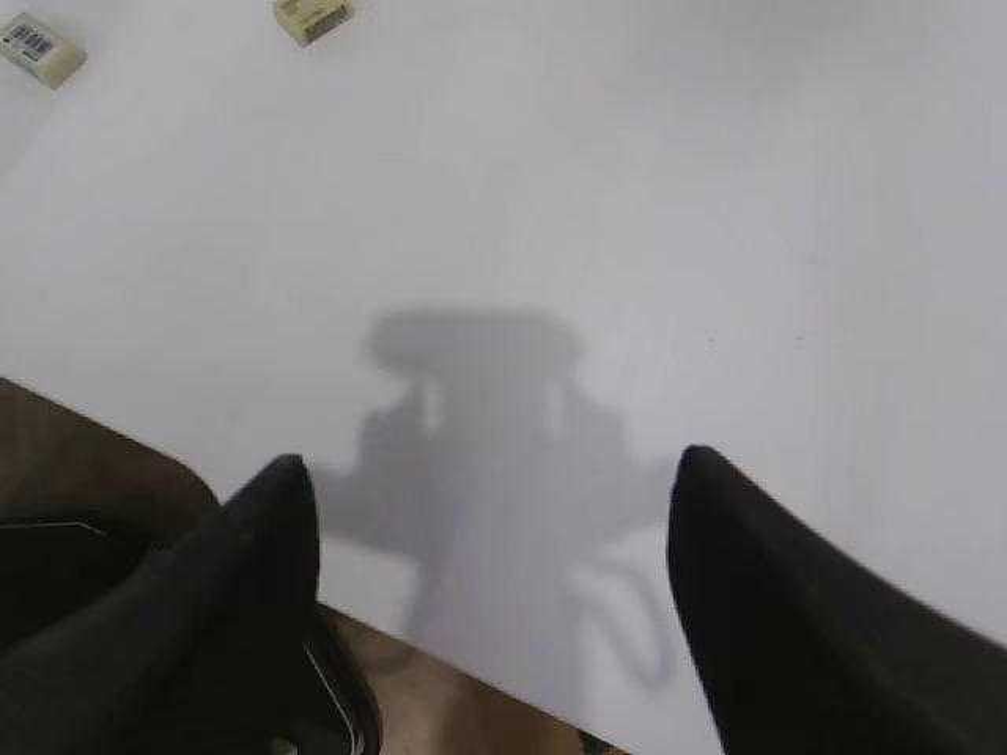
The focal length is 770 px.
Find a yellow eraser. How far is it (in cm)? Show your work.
Position in the image: (29, 43)
Edges: (26, 69), (52, 30)
Span in pixels = √((52 − 26)² + (69 − 30)²) = 47 px
Real span ≈ 2.2 cm
Distance = focal length × real span / span in pixels = 770 × 2.2 / 47 = 36.0 cm
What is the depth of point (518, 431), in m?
0.317
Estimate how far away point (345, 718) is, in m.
0.756
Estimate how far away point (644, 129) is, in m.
0.372
